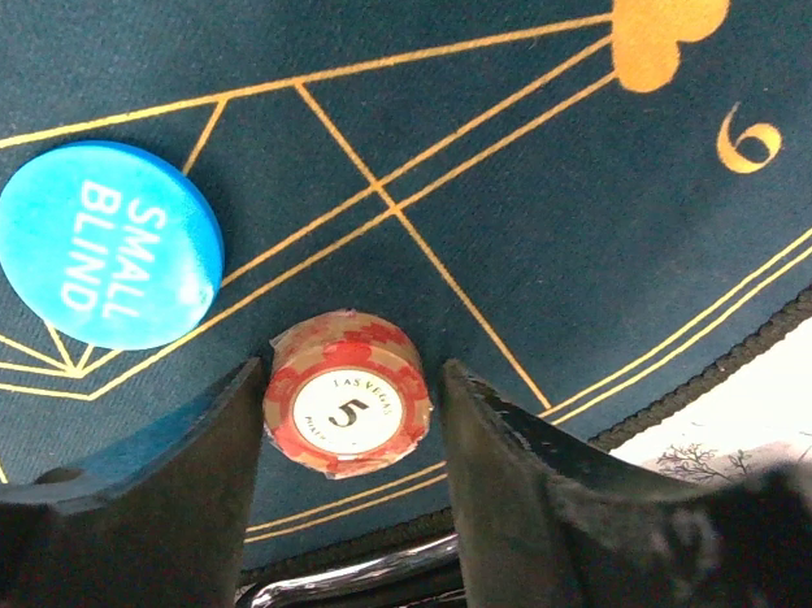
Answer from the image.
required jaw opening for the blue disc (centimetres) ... 5
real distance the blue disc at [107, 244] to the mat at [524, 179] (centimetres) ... 9
